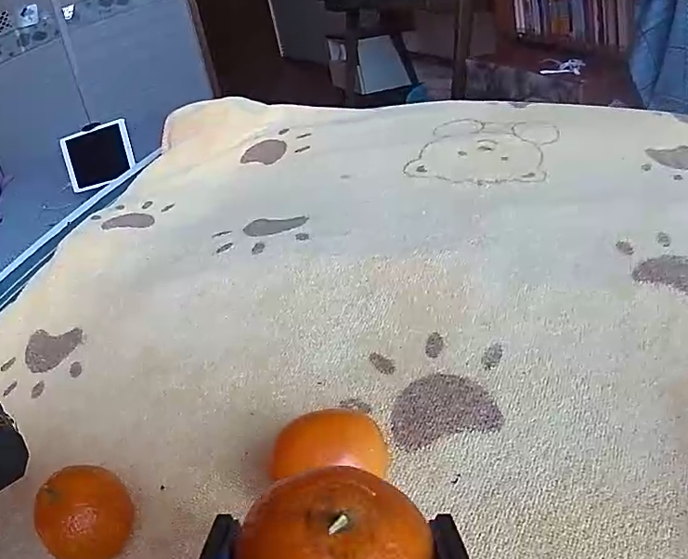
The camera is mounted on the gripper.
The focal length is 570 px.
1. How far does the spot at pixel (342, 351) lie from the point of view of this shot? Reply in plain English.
That's 0.258m.
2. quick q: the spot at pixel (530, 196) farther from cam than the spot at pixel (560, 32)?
No
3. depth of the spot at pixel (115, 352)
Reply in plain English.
The depth is 0.294m.
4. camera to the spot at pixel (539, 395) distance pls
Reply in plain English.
It's 0.218m away.
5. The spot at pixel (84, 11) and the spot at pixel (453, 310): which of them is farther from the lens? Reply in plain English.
I think the spot at pixel (84, 11).
